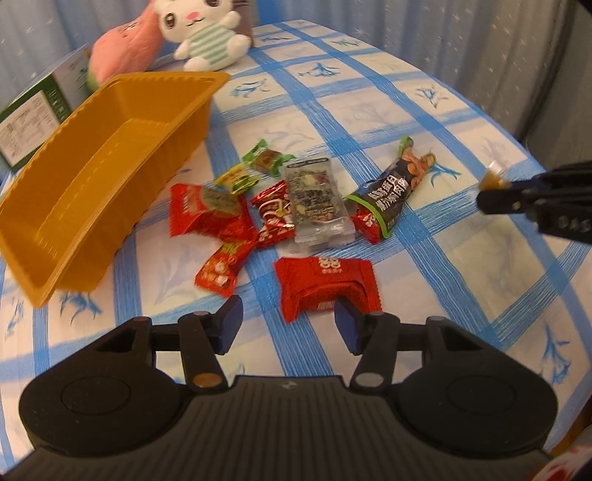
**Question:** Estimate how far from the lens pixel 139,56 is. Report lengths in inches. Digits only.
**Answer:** 15.0

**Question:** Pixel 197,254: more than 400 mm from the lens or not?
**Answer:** No.

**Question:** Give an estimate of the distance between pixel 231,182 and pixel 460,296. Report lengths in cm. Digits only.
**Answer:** 20.6

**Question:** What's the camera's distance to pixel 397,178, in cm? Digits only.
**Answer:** 20.7

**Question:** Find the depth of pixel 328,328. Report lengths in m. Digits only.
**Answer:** 0.172

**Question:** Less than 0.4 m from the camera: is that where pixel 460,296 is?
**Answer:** Yes.

